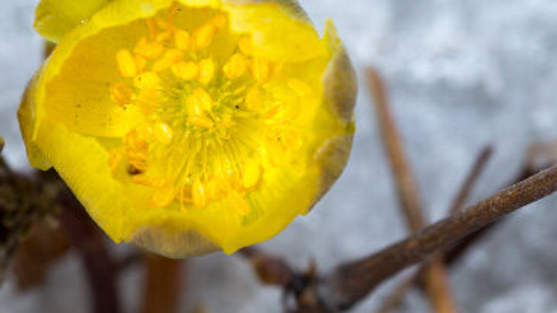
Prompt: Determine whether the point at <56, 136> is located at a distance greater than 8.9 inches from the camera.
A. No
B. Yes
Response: A

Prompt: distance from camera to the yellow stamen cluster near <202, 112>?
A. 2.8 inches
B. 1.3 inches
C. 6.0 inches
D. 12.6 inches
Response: C

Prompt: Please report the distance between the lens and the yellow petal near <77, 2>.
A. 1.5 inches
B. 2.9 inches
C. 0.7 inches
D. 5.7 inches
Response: D

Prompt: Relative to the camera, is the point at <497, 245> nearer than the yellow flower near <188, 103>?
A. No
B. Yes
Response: A

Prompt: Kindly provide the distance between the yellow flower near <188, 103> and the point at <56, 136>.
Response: 0.6 inches

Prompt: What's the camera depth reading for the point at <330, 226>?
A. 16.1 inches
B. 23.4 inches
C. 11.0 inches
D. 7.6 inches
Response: D

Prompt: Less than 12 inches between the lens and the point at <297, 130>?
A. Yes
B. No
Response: A

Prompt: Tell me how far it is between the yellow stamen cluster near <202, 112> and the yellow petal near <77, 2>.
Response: 0.7 inches

